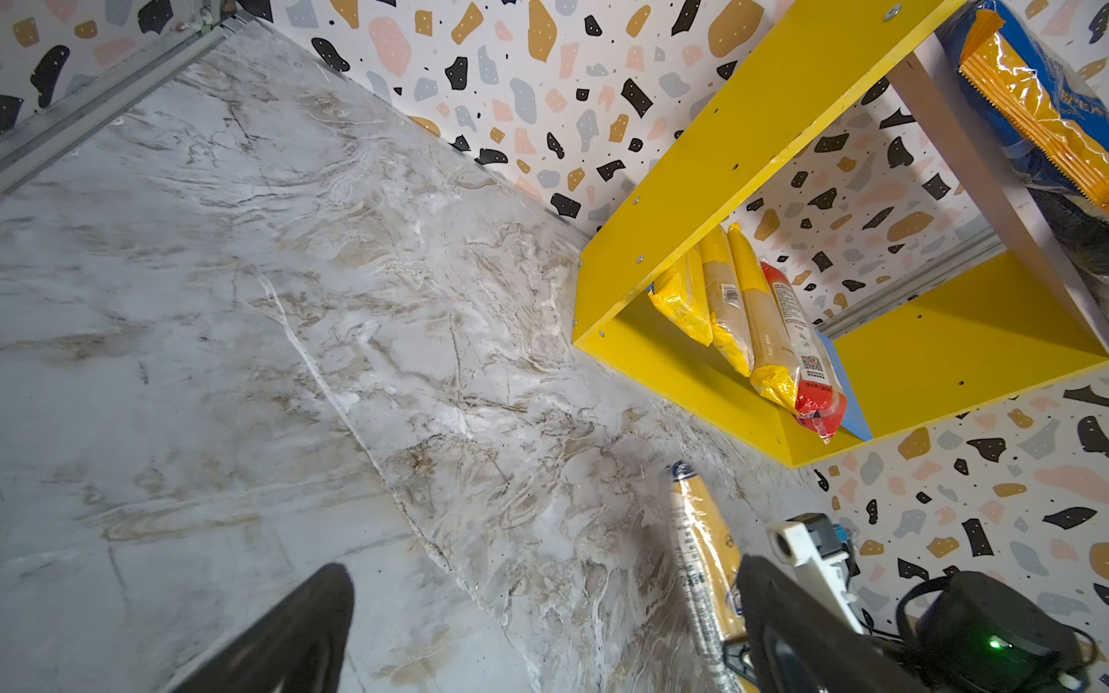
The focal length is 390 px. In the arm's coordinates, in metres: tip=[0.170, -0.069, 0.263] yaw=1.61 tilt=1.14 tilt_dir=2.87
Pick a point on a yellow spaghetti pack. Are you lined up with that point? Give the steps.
Yellow spaghetti pack: at (676, 292)
Where the gripper would land, going straight down: (342, 628)
Gap right in the image ~ 0.230 m
Gap up in the image ~ 0.279 m
Image right, in the arm's axes = (cos(yaw), sin(yaw)) = (cos(1.61), sin(1.61)) = (-0.039, 0.999)
Image up, in the arm's axes = (-sin(yaw), cos(yaw)) = (-0.999, -0.039)
Move = gap right * image right + gap up * image up = 0.230 * (-0.039, 0.999) + 0.279 * (-0.999, -0.039) = (-0.288, 0.219) m
Target = tip + move = (0.170, -0.069) + (-0.288, 0.219) = (-0.118, 0.150) m
Distance to move = sqrt((-0.288)**2 + 0.219**2) = 0.362 m
Lined up (within 0.02 m)? 0.362 >= 0.02, so no
